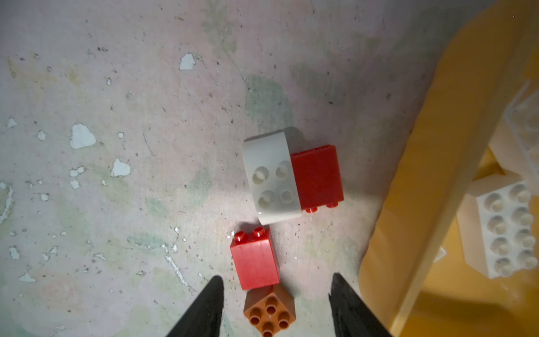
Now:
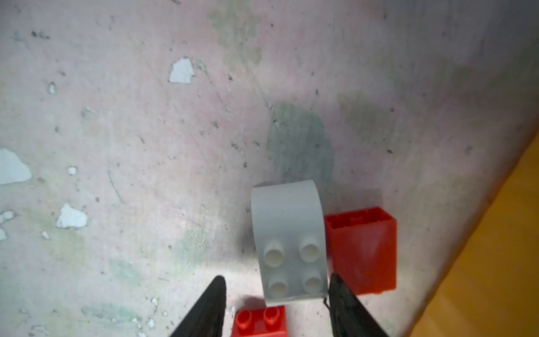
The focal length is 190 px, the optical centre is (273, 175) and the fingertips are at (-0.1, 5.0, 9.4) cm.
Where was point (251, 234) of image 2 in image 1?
[241, 171]
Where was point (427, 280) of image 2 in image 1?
[376, 202]
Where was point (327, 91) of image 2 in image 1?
[281, 65]
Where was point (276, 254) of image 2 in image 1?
[259, 175]
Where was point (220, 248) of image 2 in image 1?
[220, 185]
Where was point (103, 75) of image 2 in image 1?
[139, 69]
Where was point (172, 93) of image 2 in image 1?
[182, 77]
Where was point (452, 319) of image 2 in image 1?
[390, 221]
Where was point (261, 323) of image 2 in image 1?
[251, 236]
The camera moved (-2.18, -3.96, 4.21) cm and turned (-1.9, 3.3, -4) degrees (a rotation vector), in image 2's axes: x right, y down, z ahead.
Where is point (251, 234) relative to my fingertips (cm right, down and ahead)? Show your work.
Same point in image 1: (241, 171)
Lens distortion: small
With the camera's turn undone = (241, 171) rotated by (1.9, -3.3, 4) degrees = (230, 162)
Parallax in y = 162 − 234 = -72 px
Pixels from centre = 162 − 175 = -13 px
Depth = (focal length × move down − pixels from centre × move ahead) ÷ parallax = (190 × (-3.96) − (-13) × 4.21) ÷ (-72) = (-752.4 − (-54.73)) ÷ (-72) = -697.67 ÷ (-72) = 9.7 cm
Right of the camera ≈ -1.1 cm
Down from the camera ≈ 2.8 cm
Offset = (right, down, depth) − fingertips = (-1.1, 2.8, 9.7) − (-0.1, 5.0, 9.4) = (-1.0, -2.2, 0.3) cm
If I closed now, would that point be between the fingertips? no
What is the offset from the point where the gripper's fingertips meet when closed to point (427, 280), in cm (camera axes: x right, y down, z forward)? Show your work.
Same point in image 1: (376, 202)
Lens distortion: small
With the camera's turn undone = (376, 202) rotated by (1.9, -3.3, 4) degrees = (360, 201)
Parallax in y = 201 − 280 = -79 px
Pixels from centre = 201 − 175 = 26 px
Depth = (focal length × move down − pixels from centre × move ahead) ÷ parallax = (190 × (-3.96) − 26 × 4.21) ÷ (-79) = (-752.4 − 109.46) ÷ (-79) = -861.86 ÷ (-79) = 10.9 cm
Right of the camera ≈ 8.9 cm
Down from the camera ≈ 5.6 cm
Offset = (right, down, depth) − fingertips = (8.9, 5.6, 10.9) − (-0.1, 5.0, 9.4) = (9.0, 0.6, 1.5) cm
If I closed now, would that point be between the fingertips? no
